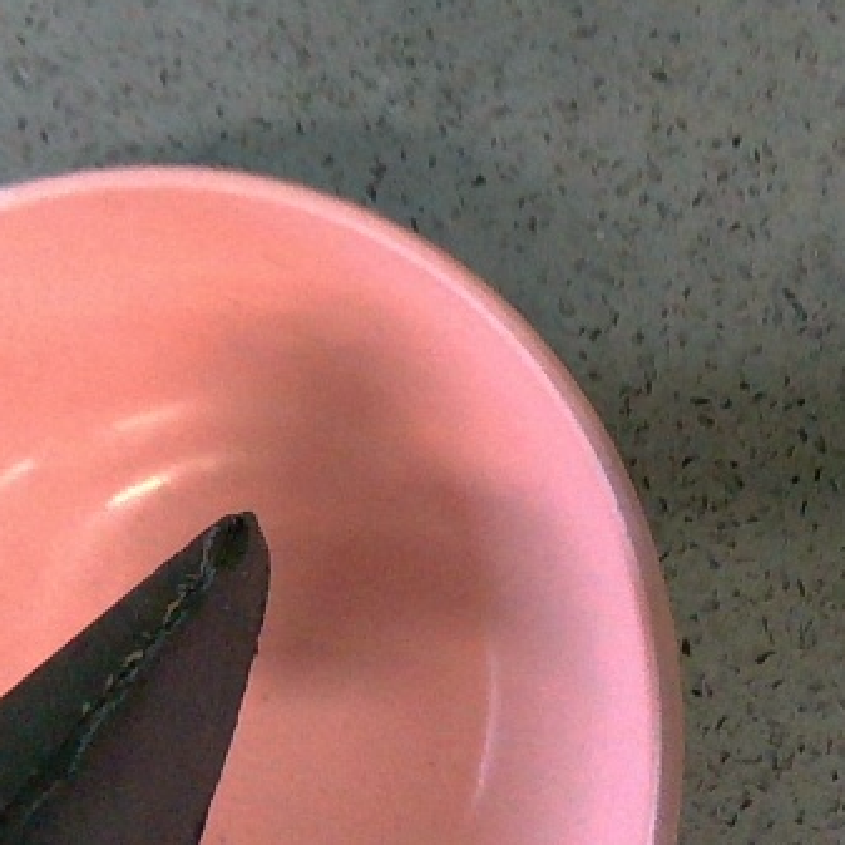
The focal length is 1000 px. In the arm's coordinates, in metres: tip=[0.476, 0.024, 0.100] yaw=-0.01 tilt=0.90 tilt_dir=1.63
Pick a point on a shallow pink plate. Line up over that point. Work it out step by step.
Shallow pink plate: at (63, 372)
Where the gripper would land: (636, 540)
Error right in the picture ~ -0.087 m
Error up in the picture ~ 0.030 m
Picture right, in the arm's axes = (cos(yaw), sin(yaw)) = (cos(-0.01), sin(-0.01)) = (1.000, -0.010)
Picture up, in the arm's axes = (-sin(yaw), cos(yaw)) = (0.010, 1.000)
Move = error right * picture right + error up * picture up = -0.087 * (1.000, -0.010) + 0.030 * (0.010, 1.000) = (-0.087, 0.031) m
New position = tip + move = (0.476, 0.024) + (-0.087, 0.031) = (0.389, 0.055) m
Length of the move = sqrt((-0.087)**2 + 0.031**2) = 0.092 m
Lined up already (within 0.02 m)? 0.092 >= 0.02, so no
